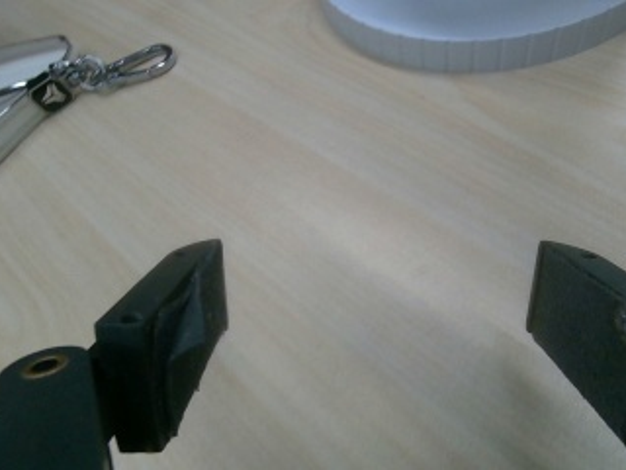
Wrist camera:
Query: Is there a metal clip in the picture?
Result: Yes, at the upper left.
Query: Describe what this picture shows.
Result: Two black gripper fingers are held open over a pale wood-grain surface, with a keychain-like item with a silver clasp at the upper left and part of a round, pale grey object with a ridged rim at the top right.
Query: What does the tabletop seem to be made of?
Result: Light wood or wood laminate.
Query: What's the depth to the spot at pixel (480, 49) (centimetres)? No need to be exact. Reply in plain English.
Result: The spot at pixel (480, 49) sits 17 centimetres from the camera.
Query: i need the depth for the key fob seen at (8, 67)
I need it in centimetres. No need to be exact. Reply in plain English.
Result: The key fob seen at (8, 67) appears at a camera distance of 25 centimetres.
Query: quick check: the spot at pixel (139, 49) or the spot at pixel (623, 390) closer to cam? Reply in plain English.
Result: In this photo, of the spot at pixel (139, 49) and the spot at pixel (623, 390), the one closer to the camera is the spot at pixel (623, 390).
